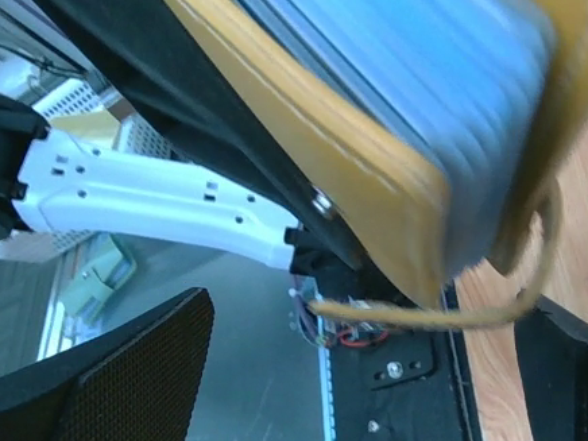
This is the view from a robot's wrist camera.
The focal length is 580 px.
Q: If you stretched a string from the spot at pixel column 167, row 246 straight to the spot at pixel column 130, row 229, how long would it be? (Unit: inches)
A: around 13.4 inches
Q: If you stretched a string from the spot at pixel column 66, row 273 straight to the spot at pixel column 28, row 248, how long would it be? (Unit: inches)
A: around 2.4 inches
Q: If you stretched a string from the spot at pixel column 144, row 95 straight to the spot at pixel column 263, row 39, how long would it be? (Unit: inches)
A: around 3.7 inches
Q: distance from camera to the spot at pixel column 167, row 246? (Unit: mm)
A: around 786 millimetres
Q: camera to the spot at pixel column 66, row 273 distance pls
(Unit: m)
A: around 0.903 metres
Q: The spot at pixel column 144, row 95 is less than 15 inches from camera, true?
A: yes
